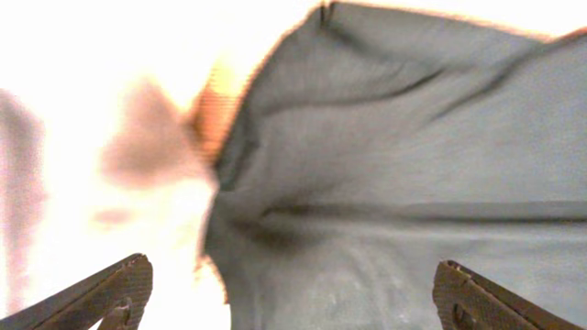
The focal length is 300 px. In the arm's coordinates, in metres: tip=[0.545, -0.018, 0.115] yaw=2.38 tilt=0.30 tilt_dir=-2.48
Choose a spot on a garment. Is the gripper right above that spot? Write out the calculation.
Garment: at (402, 161)
Where the gripper would land: (285, 187)
Gap right in the picture ≈ 0.083 m
Gap up in the picture ≈ 0.019 m
Picture right, in the arm's axes = (cos(yaw), sin(yaw)) = (cos(2.38), sin(2.38)) = (-0.724, 0.690)
Picture up, in the arm's axes = (-sin(yaw), cos(yaw)) = (-0.690, -0.724)
Move = gap right × picture right + gap up × picture up = 0.083 × (-0.724, 0.690) + 0.019 × (-0.690, -0.724) = (-0.073, 0.044) m
New position = tip + move = (0.545, -0.018) + (-0.073, 0.044) = (0.472, 0.026) m
Length of the move = √((-0.073)² + 0.044²) = 0.085 m
Lined up (within 0.02 m)? 0.085 ≥ 0.02, so no
